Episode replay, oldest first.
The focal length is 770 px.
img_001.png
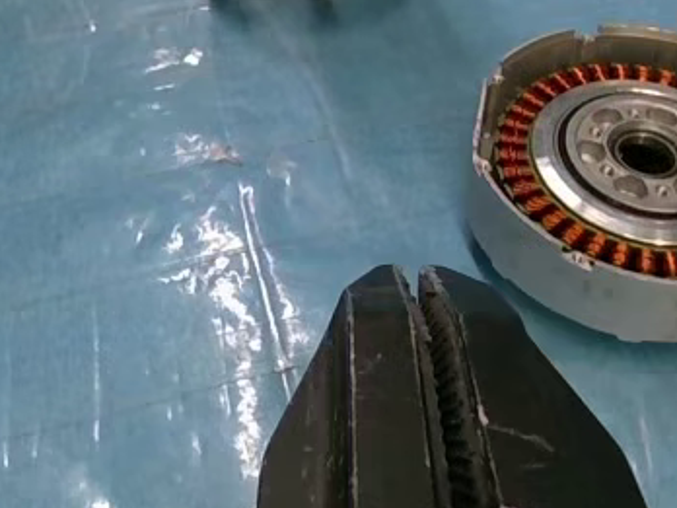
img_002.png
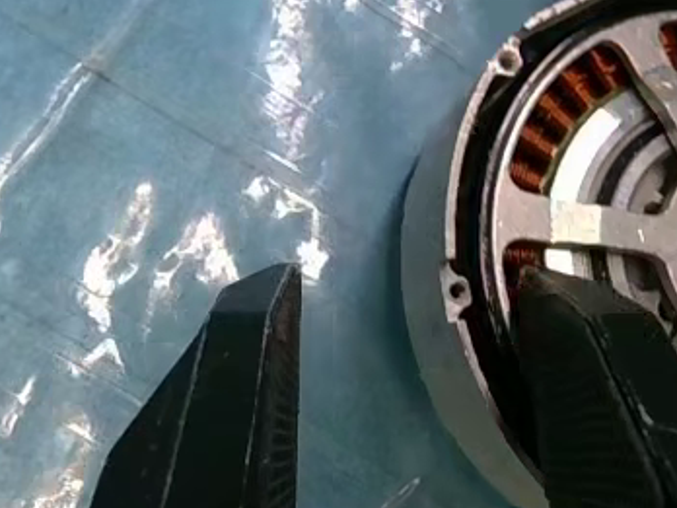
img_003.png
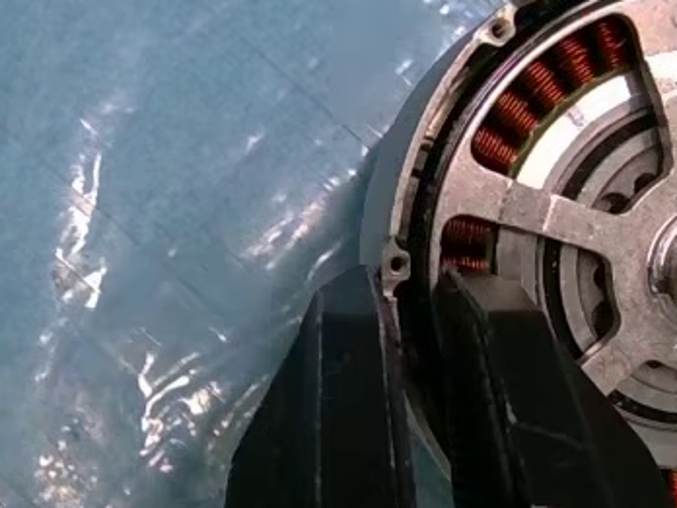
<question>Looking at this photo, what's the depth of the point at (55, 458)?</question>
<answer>The point at (55, 458) sits 136 millimetres from the camera.</answer>
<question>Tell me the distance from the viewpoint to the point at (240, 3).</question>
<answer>The point at (240, 3) has a depth from the camera of 148 millimetres.</answer>
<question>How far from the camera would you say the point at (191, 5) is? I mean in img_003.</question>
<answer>The image puts the point at (191, 5) at a depth of 147 millimetres.</answer>
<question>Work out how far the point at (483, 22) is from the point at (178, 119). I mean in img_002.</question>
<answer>The straight-line distance between the point at (483, 22) and the point at (178, 119) is 65 millimetres.</answer>
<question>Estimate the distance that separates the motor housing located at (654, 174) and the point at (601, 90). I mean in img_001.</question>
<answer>Measured in 3D, the distance from the motor housing located at (654, 174) to the point at (601, 90) is 29 millimetres.</answer>
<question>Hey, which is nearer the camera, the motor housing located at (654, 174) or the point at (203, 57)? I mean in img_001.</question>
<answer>In the comparison between the motor housing located at (654, 174) and the point at (203, 57), the closer to the camera is the motor housing located at (654, 174).</answer>
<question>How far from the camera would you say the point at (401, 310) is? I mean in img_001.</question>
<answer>The camera is separated from the point at (401, 310) by 86 millimetres.</answer>
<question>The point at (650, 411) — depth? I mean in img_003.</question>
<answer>From the lens, the point at (650, 411) is about 103 millimetres away.</answer>
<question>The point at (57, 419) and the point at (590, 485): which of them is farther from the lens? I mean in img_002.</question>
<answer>For the point at (57, 419) versus the point at (590, 485), the deeper object is the point at (57, 419).</answer>
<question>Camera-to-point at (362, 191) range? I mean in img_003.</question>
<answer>The z-distance from the camera to the point at (362, 191) is 147 millimetres.</answer>
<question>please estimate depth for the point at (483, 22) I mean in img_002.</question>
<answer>From where the picture was taken, the point at (483, 22) is about 155 millimetres away.</answer>
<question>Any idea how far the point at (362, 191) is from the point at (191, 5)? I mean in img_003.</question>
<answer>A straight line from the point at (362, 191) to the point at (191, 5) would be 49 millimetres long.</answer>
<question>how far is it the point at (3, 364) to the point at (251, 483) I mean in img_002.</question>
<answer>The actual distance between the point at (3, 364) and the point at (251, 483) is close to 80 millimetres.</answer>
